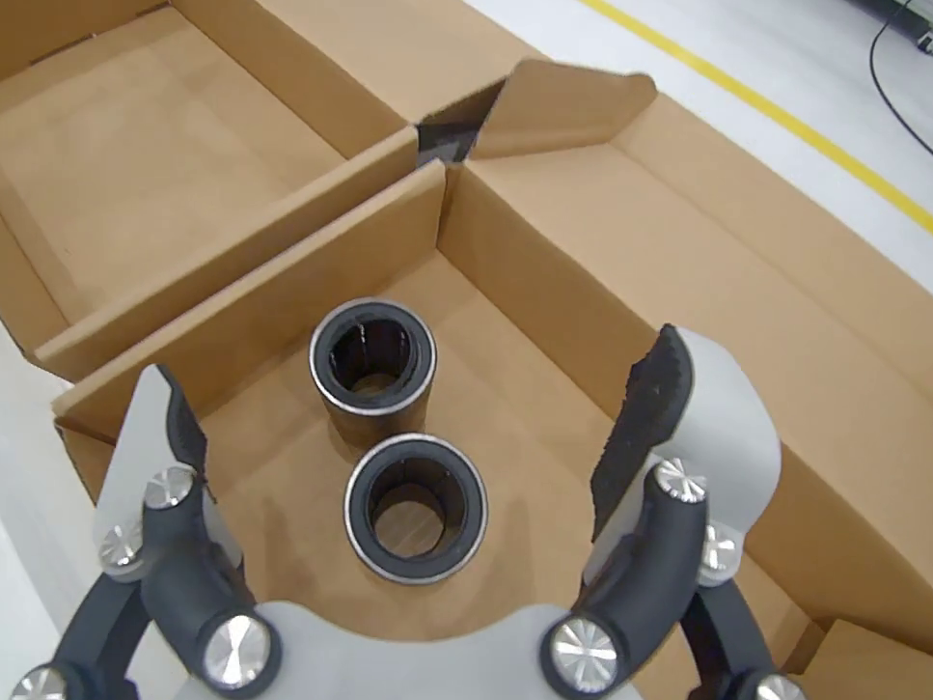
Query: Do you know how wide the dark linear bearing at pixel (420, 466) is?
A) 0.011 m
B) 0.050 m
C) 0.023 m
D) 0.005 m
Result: B
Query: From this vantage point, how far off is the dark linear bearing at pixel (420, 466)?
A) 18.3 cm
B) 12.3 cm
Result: A
